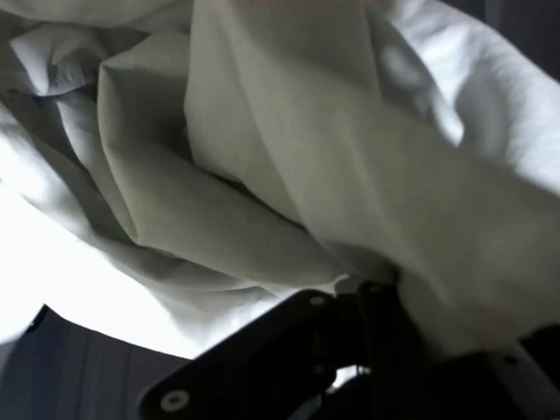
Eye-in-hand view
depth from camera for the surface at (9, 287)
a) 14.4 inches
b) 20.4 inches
a
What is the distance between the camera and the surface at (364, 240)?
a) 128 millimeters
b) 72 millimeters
a
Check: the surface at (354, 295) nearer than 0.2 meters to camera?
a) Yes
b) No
a
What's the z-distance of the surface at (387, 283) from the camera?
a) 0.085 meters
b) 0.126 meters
b
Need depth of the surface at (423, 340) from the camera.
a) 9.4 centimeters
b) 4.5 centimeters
a
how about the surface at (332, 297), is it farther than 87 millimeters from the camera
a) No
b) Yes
b
